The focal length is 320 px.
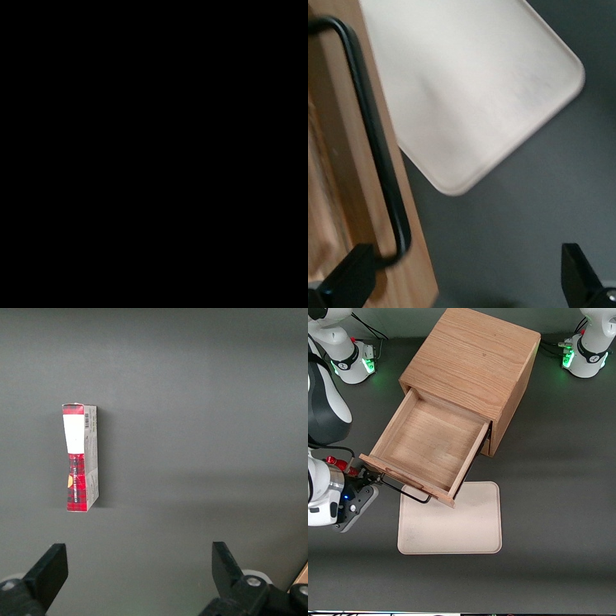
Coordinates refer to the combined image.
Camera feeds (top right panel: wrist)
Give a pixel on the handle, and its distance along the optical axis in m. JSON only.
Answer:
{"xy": [369, 125], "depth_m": 0.197}

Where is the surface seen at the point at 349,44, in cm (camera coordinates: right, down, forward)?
(-6.7, -6.6, 19.2)

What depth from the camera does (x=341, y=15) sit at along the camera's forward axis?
9.56 inches

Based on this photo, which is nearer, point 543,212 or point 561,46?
point 561,46

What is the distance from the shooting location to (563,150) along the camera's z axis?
17.22 inches

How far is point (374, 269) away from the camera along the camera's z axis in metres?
0.15

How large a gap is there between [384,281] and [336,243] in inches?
2.41

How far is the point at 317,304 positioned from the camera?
9.9cm

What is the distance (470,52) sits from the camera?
0.45 meters

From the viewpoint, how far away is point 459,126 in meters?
0.47

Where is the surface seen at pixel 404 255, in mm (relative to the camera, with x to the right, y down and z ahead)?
(-36, 64, 205)

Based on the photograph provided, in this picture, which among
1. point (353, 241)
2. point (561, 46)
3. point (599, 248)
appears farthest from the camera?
point (599, 248)

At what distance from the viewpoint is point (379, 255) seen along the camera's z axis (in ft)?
0.71

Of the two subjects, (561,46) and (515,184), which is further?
(515,184)

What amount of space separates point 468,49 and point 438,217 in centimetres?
25.4

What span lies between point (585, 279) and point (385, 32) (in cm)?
45.2

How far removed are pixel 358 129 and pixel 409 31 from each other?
283 mm

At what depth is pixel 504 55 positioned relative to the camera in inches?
17.18
